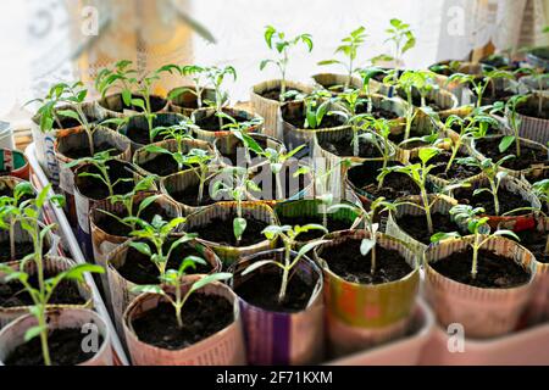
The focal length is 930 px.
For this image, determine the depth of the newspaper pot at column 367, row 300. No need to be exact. 58 cm.
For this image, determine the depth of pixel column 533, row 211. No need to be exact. 69 cm.
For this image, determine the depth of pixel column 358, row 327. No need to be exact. 59 cm.
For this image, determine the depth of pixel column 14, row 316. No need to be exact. 57 cm.
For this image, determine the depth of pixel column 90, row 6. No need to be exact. 84 cm.
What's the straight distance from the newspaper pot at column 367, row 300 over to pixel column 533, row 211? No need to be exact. 18 cm.
